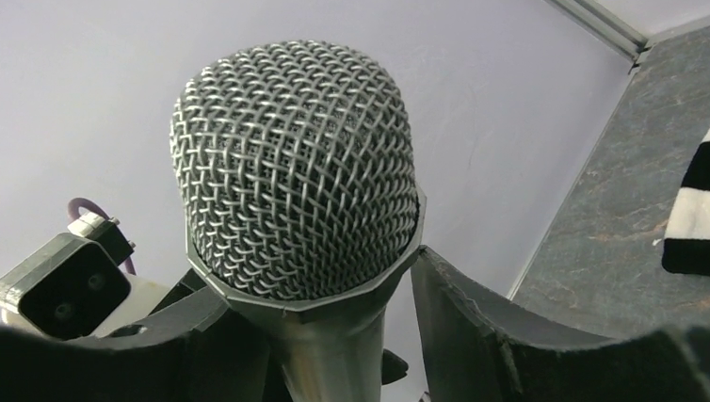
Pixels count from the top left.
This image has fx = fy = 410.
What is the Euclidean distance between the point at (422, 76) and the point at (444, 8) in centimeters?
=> 11.6 cm.
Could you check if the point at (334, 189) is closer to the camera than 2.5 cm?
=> No.
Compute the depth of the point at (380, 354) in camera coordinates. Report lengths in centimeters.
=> 11.7 cm.
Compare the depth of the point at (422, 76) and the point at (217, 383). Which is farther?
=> The point at (422, 76).
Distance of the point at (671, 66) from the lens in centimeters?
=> 59.4 cm.
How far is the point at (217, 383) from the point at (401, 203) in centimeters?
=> 5.1 cm.
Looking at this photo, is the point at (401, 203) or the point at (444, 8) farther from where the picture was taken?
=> The point at (444, 8).
